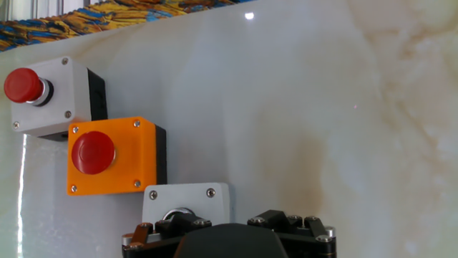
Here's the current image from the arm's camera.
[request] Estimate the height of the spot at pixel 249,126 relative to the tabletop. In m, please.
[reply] 0.000
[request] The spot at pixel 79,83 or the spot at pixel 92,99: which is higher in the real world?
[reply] spot at pixel 79,83
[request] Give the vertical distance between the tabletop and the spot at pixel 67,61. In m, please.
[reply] 0.064
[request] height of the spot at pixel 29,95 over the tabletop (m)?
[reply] 0.096
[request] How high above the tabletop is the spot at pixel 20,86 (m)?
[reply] 0.099
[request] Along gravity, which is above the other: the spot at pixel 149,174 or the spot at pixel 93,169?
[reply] spot at pixel 93,169
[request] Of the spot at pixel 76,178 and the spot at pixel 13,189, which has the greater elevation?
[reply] spot at pixel 76,178
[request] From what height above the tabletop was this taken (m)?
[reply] 0.354
